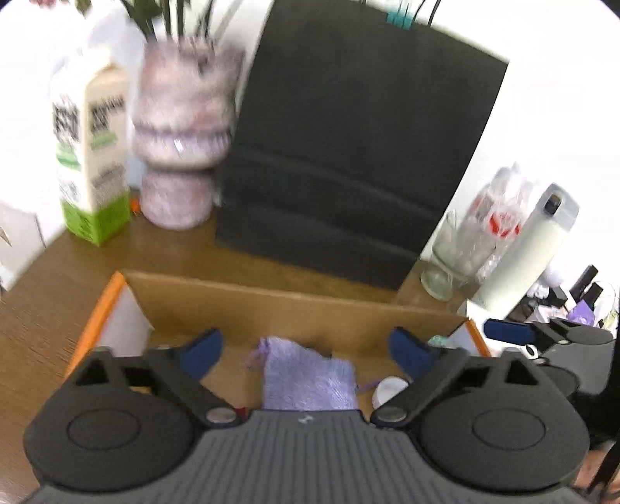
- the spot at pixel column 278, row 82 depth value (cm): 24.8
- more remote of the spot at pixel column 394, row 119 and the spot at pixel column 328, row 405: spot at pixel column 394, row 119
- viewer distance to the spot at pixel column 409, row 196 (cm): 30.4
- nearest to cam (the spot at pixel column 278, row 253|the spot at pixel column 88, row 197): spot at pixel column 88, row 197
